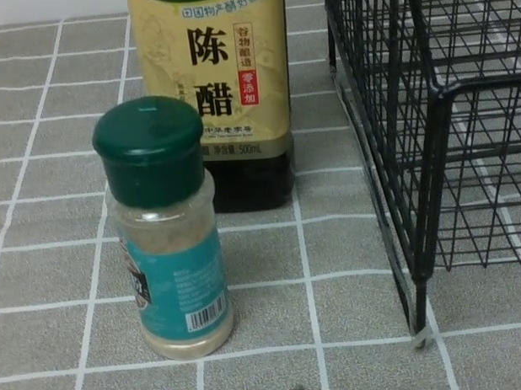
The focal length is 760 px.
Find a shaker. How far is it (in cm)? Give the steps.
Position in the image: (165, 232)
Endpoints: (119, 237), (214, 218)
Apparent size = √((214 − 119)² + (237 − 218)²) = 97 px
Real size ≈ 3.3 cm
Depth = focal length × real size ÷ apparent size = 760 × 3.3 ÷ 97 = 25.9 cm
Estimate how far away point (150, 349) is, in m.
0.308
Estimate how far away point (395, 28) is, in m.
0.266
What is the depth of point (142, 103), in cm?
25.6
